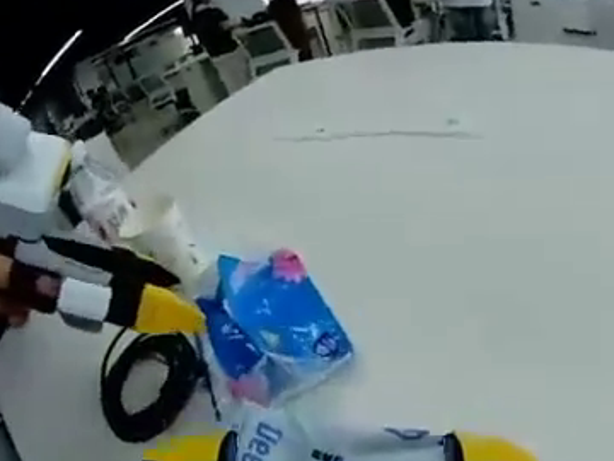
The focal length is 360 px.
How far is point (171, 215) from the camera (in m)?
0.300
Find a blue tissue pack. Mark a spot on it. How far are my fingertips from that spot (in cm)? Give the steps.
Where the fingertips would meet: at (367, 424), depth ≈ 12.8 cm
Blue tissue pack: at (277, 338), depth ≈ 25.3 cm
Ahead = object depth - fingertip depth = 25.3 - 12.8 = 12.5 cm
Right of the fingertips ≈ -5.4 cm
Down from the fingertips ≈ -1.1 cm
Straight-line distance = √(ahead² + right² + down²) = √(12.5² + (-5.4)² + (-1.1)²) = 13.7 cm
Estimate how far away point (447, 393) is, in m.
0.199
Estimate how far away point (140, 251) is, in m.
0.300
